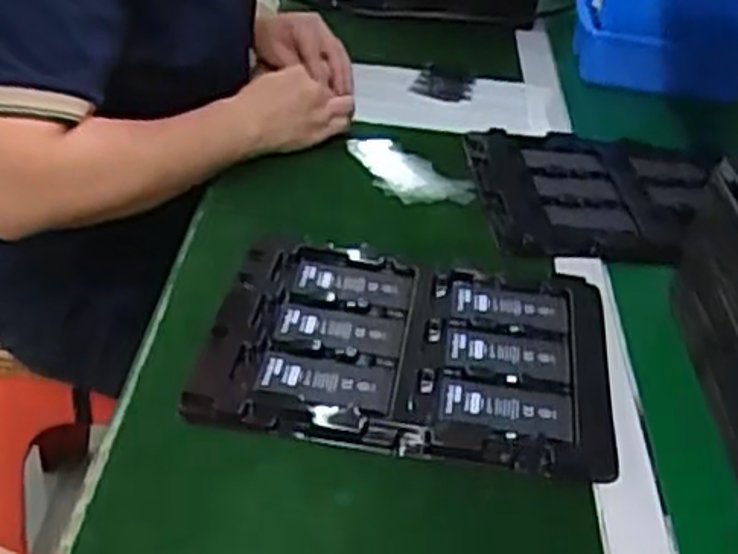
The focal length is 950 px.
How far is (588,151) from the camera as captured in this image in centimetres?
97.4

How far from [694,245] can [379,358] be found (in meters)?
0.310

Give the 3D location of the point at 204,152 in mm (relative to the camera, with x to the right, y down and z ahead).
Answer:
(-138, -104, 828)

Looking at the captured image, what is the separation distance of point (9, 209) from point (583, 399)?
42.9 centimetres

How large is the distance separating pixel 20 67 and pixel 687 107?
909 mm

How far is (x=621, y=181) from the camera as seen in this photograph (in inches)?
37.23

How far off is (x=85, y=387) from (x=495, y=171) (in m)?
0.497

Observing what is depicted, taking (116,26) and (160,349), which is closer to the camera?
(160,349)

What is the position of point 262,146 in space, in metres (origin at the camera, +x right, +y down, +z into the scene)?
(-0.093, -0.113, 0.857)

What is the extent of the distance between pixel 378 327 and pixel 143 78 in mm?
295

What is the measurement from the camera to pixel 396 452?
0.589m

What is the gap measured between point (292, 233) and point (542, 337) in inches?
8.87

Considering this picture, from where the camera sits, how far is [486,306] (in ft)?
2.387

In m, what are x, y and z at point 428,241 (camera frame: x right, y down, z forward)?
(0.051, -0.029, 0.814)

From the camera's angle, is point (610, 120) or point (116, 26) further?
point (610, 120)

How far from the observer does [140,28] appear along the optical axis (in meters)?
0.787

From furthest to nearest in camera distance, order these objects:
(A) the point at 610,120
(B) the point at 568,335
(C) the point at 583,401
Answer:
(A) the point at 610,120
(B) the point at 568,335
(C) the point at 583,401

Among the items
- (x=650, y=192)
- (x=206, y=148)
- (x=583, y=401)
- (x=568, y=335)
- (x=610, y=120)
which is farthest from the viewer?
(x=610, y=120)

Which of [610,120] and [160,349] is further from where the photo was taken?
[610,120]

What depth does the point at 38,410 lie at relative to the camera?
1.069 metres

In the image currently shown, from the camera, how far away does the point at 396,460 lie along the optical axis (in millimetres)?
577

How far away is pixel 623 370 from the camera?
2.232ft

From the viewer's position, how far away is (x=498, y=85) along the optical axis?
43.84 inches
